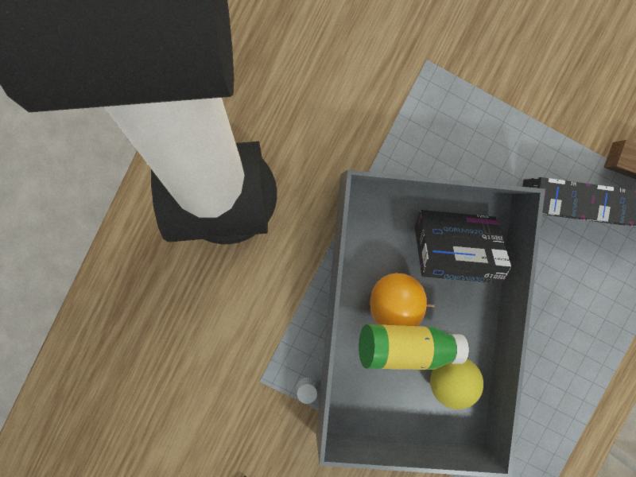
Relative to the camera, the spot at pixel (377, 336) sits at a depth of 53.7 cm.
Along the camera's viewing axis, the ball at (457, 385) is 58.5 cm out.
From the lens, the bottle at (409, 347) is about 54.2 cm away.
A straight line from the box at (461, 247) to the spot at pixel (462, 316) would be 10.3 cm long.
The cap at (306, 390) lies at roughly 61.2 cm from the camera.
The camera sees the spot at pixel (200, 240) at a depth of 62.1 cm.
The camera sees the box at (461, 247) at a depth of 57.3 cm.
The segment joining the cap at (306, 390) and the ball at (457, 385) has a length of 16.2 cm.
